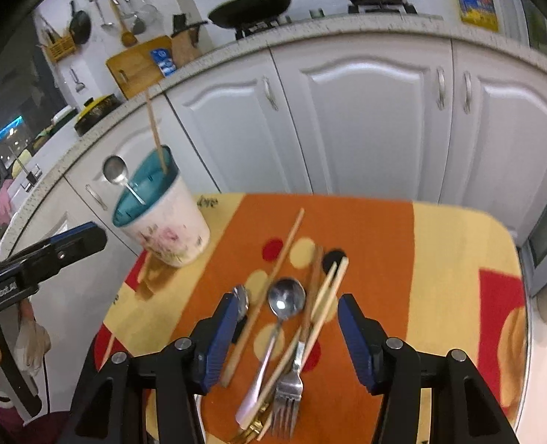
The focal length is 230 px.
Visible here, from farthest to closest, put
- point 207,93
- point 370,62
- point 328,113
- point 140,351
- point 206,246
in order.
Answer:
point 207,93 → point 328,113 → point 370,62 → point 206,246 → point 140,351

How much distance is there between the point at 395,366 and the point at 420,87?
57.8cm

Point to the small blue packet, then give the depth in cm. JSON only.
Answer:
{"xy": [163, 62], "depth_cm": 81.9}

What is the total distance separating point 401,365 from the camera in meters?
0.06

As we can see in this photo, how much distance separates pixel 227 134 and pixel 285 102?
0.26 meters

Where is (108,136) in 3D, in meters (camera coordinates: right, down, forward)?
(-0.515, -0.279, 0.537)

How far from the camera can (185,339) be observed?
0.07 metres

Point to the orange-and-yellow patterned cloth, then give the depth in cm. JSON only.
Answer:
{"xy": [448, 245], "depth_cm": 20.5}

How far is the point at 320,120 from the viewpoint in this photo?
23.04 inches

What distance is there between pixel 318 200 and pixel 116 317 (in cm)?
38.0

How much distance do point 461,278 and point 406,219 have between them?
0.334ft

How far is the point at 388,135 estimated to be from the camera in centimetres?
52.3

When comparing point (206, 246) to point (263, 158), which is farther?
point (263, 158)

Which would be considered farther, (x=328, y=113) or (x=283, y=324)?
(x=328, y=113)

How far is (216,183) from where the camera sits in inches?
40.00

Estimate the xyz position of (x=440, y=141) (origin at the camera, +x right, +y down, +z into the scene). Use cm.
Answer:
(43.1, -22.5, 45.4)

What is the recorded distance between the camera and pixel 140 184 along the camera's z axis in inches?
12.28

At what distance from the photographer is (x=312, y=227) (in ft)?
0.95

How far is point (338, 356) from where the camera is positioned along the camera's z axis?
6.83 inches
